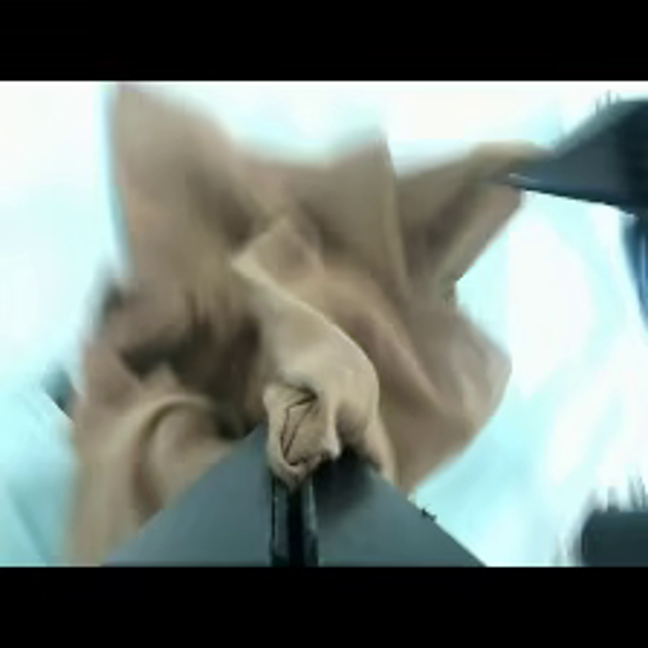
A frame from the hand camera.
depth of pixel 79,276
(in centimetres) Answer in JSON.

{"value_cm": 33.8}

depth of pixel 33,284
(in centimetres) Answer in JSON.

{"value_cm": 32.3}

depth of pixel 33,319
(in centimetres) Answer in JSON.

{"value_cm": 32.0}

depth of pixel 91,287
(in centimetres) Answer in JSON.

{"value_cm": 34.0}

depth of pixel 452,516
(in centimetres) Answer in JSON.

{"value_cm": 51.1}

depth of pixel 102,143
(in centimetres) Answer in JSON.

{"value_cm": 35.7}

